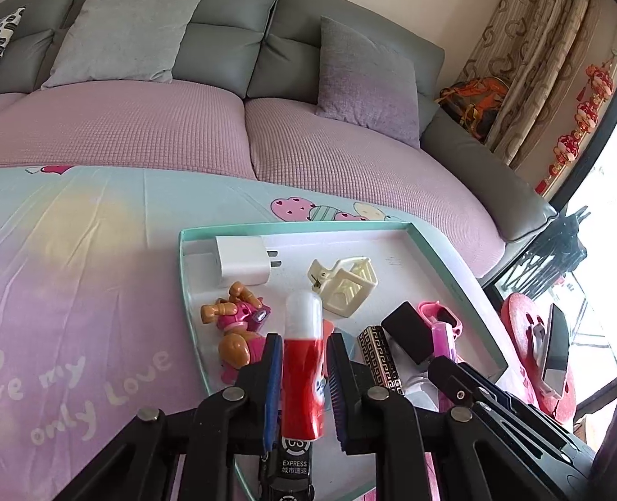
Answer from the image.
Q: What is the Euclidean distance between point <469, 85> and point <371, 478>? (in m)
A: My estimate is 1.66 metres.
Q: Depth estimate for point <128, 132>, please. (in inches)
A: That's 14 inches.
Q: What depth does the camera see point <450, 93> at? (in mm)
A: Point <450, 93> sits about 1103 millimetres away.
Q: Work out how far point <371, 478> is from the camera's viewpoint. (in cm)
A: The depth is 15 centimetres.
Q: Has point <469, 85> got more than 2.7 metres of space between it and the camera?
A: nope
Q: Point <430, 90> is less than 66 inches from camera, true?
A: yep
